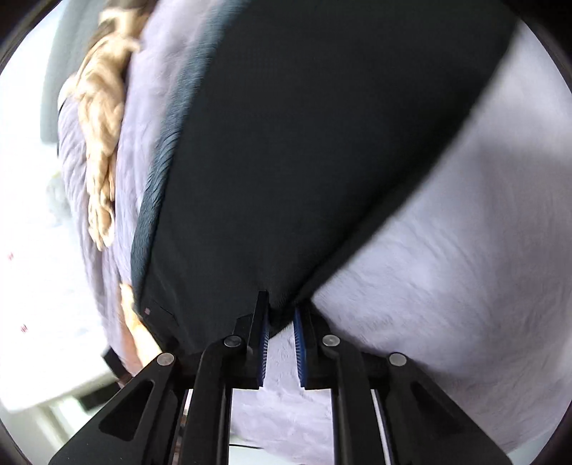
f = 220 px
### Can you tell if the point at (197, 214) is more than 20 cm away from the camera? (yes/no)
No

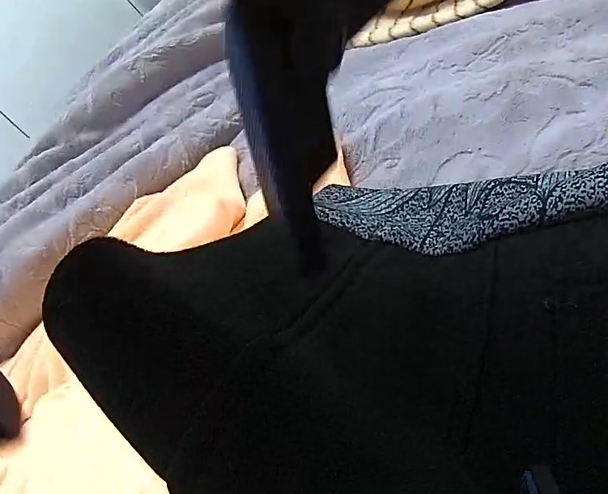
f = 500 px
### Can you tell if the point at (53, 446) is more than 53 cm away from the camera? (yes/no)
No

